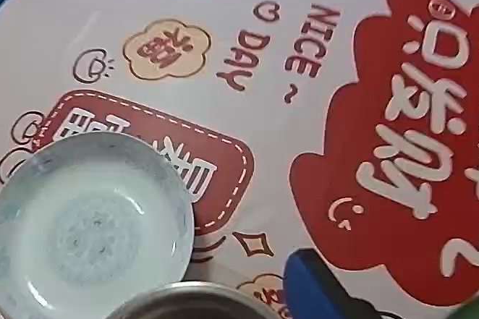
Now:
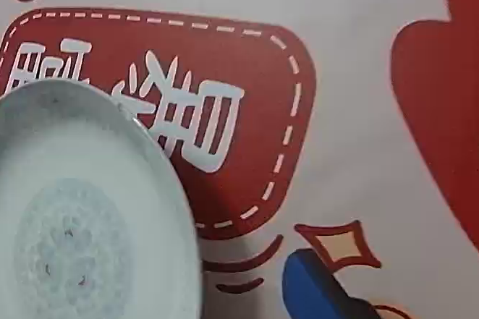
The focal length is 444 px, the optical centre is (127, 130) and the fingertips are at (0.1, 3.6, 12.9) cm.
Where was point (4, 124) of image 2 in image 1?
[69, 151]
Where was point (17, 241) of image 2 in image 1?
[54, 223]
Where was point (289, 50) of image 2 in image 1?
[243, 153]
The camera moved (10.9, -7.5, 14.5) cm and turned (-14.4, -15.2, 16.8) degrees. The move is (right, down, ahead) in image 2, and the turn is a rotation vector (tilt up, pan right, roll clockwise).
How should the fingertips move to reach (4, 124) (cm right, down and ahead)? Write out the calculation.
In image 1: (69, 151)
Lens distortion: small
Corrected for the turn = (69, 151) rotated by (14.4, 15.2, -16.8) degrees = (178, 38)
Shift in x = 178 - 4 = 174 px
Pixels from centre = 178 - 127 = 51 px
Depth = (focal length * move right - pixels from centre * move ahead) / shift = (444 * 10.9 - 51 * 14.5) / 174 = (4839.6 - 739.5) / 174 = 4100.1 / 174 = 23.6 cm
Right of the camera ≈ -6.7 cm
Down from the camera ≈ -0.4 cm
Offset = (right, down, depth) - fingertips = (-6.7, -0.4, 23.6) - (0.1, 3.6, 12.9) = (-6.8, -4.0, 10.7) cm
Would closing now pinch that exact spot? no
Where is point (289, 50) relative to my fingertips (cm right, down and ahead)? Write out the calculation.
In image 1: (243, 153)
Lens distortion: noticeable, but triangulation still works here
Corrected for the turn = (243, 153) rotated by (14.4, 15.2, -16.8) degrees = (371, -22)
Shift in x = 371 - 289 = 82 px
Pixels from centre = 371 - 127 = 244 px
Depth = (focal length * move right - pixels from centre * move ahead) / shift = (444 * 10.9 - 244 * 14.5) / 82 = (4839.6 - 3538) / 82 = 1301.6 / 82 = 15.9 cm
Right of the camera ≈ 6.2 cm
Down from the camera ≈ -3.0 cm
Offset = (right, down, depth) - fingertips = (6.2, -3.0, 15.9) - (0.1, 3.6, 12.9) = (6.1, -6.6, 3.0) cm
Would closing now pinch that exact spot? no
